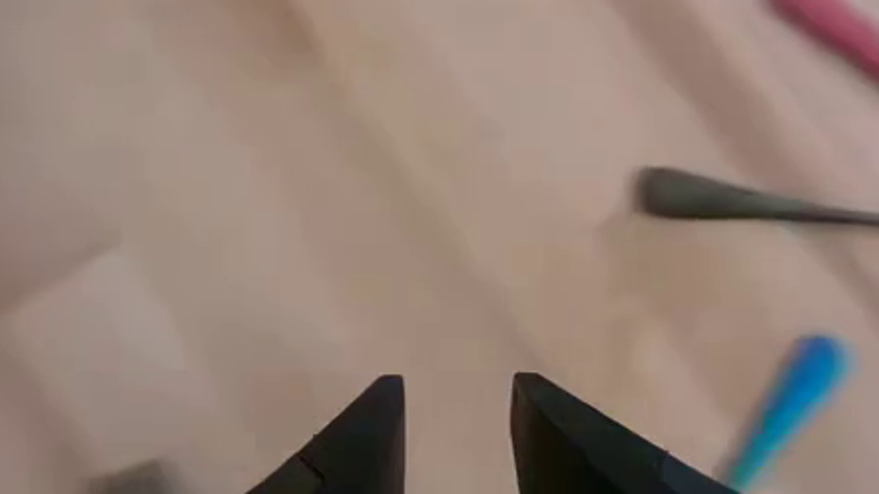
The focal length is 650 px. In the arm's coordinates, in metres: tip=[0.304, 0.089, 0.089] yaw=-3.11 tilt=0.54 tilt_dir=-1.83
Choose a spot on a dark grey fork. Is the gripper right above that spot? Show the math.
Dark grey fork: at (826, 218)
Going straight down, the gripper lands at: (380, 391)
Gap right in the picture ≈ 0.177 m
Gap up in the picture ≈ 0.068 m
Picture right, in the arm's axes = (cos(yaw), sin(yaw)) = (cos(-3.11), sin(-3.11)) = (-1.000, -0.032)
Picture up, in the arm's axes = (-sin(yaw), cos(yaw)) = (0.032, -1.000)
Move = gap right × picture right + gap up × picture up = 0.177 × (-1.000, -0.032) + 0.068 × (0.032, -1.000) = (-0.175, -0.074) m
Goal = tip + move = (0.304, 0.089) + (-0.175, -0.074) = (0.129, 0.015) m
Distance to move = √((-0.175)² + (-0.074)²) = 0.190 m
Lined up (within 0.02 m)? 0.190 ≥ 0.02, so no
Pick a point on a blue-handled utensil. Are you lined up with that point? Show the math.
Blue-handled utensil: at (778, 413)
Going straight down, the gripper lands at: (380, 391)
Gap right in the picture ≈ 0.150 m
Gap up in the picture ≈ -0.008 m
Picture right, in the arm's axes = (cos(yaw), sin(yaw)) = (cos(-3.11), sin(-3.11)) = (-1.000, -0.032)
Picture up, in the arm's axes = (-sin(yaw), cos(yaw)) = (0.032, -1.000)
Move = gap right × picture right + gap up × picture up = 0.150 × (-1.000, -0.032) + (-0.008) × (0.032, -1.000) = (-0.150, 0.003) m
Goal = tip + move = (0.304, 0.089) + (-0.150, 0.003) = (0.154, 0.092) m
Distance to move = √((-0.150)² + 0.003²) = 0.150 m
Lined up (within 0.02 m)? 0.150 ≥ 0.02, so no
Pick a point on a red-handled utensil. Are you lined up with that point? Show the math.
Red-handled utensil: at (868, 44)
Going straight down, the gripper lands at: (380, 391)
Gap right in the picture ≈ 0.206 m
Gap up in the picture ≈ 0.146 m
Picture right, in the arm's axes = (cos(yaw), sin(yaw)) = (cos(-3.11), sin(-3.11)) = (-1.000, -0.032)
Picture up, in the arm's axes = (-sin(yaw), cos(yaw)) = (0.032, -1.000)
Move = gap right × picture right + gap up × picture up = 0.206 × (-1.000, -0.032) + 0.146 × (0.032, -1.000) = (-0.201, -0.153) m
Goal = tip + move = (0.304, 0.089) + (-0.201, -0.153) = (0.103, -0.064) m
Distance to move = √((-0.201)² + (-0.153)²) = 0.253 m
Lined up (within 0.02 m)? 0.253 ≥ 0.02, so no
